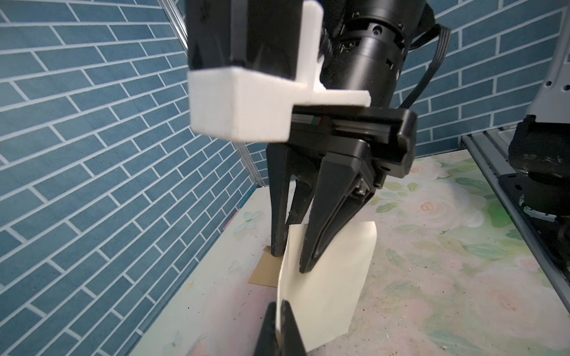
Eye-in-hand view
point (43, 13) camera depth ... 0.426 m
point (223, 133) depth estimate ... 0.064 m
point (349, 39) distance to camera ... 0.134 m
